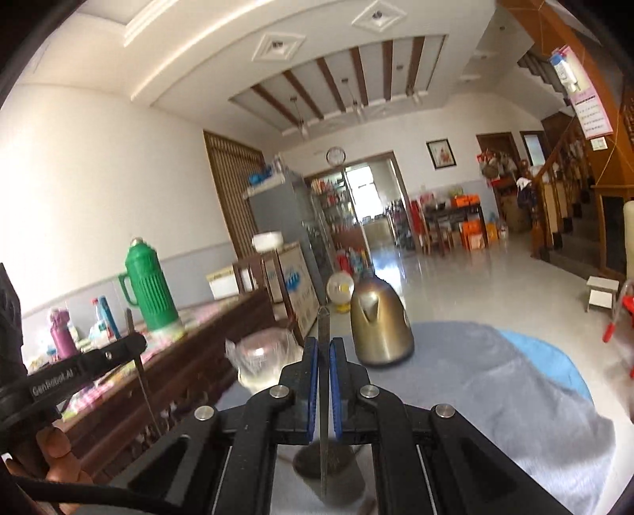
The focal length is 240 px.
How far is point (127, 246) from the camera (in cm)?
128.9
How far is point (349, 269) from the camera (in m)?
4.340
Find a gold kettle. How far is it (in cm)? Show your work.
Position in the image: (381, 331)
Opposite edges: (351, 325), (406, 315)
Size in pixels = √((406 - 351)² + (325 - 315)²) = 56 px
Physical size ≈ 13.7 cm
Distance from the camera = focal length · physical size / size in pixels = 240 · 13.7 / 56 = 58.7 cm
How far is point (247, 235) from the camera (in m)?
2.874
